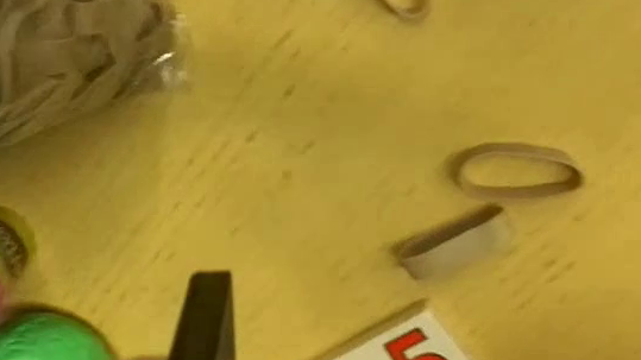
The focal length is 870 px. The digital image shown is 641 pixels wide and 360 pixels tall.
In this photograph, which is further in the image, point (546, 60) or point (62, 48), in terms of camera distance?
point (546, 60)

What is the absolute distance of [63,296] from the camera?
0.472 meters

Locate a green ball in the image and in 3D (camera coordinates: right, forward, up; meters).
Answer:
[52, 354], at (-0.133, 0.429, -0.087)

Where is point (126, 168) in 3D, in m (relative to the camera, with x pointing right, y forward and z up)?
(-0.096, 0.433, 0.006)

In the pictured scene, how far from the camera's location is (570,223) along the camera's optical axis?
39.2 cm

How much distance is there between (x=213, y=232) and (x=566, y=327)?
0.178 metres

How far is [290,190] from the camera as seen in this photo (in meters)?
0.418

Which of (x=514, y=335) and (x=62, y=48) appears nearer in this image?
(x=62, y=48)

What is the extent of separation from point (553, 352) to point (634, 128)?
116mm

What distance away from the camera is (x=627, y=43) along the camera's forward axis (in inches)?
14.10

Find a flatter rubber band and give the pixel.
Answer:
(516, 189)

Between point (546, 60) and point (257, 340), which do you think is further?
point (257, 340)

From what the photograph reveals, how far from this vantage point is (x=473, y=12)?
367 millimetres

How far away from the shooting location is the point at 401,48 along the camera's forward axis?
38.0 centimetres

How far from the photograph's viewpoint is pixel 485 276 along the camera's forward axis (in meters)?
0.409

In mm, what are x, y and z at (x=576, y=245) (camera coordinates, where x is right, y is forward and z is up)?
(116, 395, -30)

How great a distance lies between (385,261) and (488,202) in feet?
0.193

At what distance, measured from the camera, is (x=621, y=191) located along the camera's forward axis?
1.252 feet

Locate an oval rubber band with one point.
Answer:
(421, 7)

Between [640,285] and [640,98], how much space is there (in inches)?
3.47
